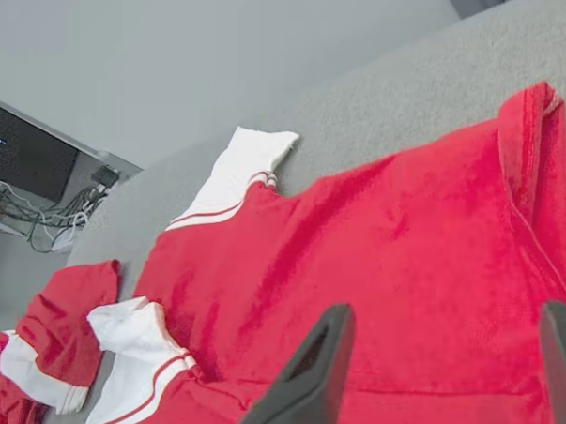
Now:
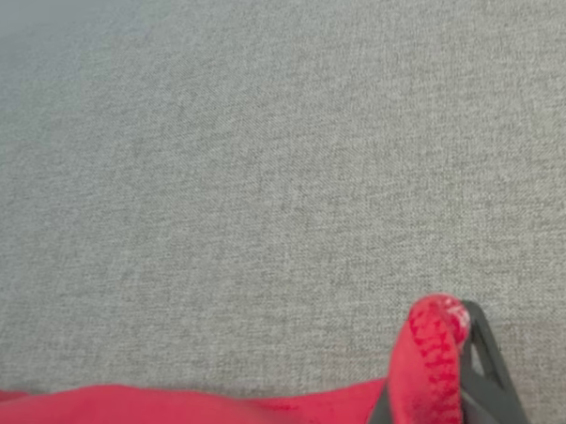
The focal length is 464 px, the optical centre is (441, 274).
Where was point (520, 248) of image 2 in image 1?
out of view
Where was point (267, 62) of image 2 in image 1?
[446, 124]
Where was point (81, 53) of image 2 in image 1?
[324, 126]
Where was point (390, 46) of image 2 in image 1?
hidden
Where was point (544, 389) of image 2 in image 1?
out of view
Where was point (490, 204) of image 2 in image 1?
out of view
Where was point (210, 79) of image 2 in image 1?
[411, 139]
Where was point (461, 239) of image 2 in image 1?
out of view
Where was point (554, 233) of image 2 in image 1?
out of view
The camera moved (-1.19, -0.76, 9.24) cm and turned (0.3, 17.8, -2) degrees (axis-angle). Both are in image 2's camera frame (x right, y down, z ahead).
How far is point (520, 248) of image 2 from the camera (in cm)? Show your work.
In image 1: out of view, so can't triangulate
Depth: about 13.0 cm
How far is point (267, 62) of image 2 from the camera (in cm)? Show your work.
In image 1: (446, 124)
Lens distortion: small
With the camera's turn undone = (446, 124) rotated by (-0.3, -17.8, 2) degrees = (303, 118)
Shift in y = 118 - 62 = 56 px
Pixels from centre = 118 - 274 = -156 px
Depth = (focal length * move down - pixels from centre * move ahead) / shift = (464 * (-0.76) - (-156) * 9.24) / 56 = (-352.64 - (-1441.44)) / 56 = 1088.8 / 56 = 19.4 cm
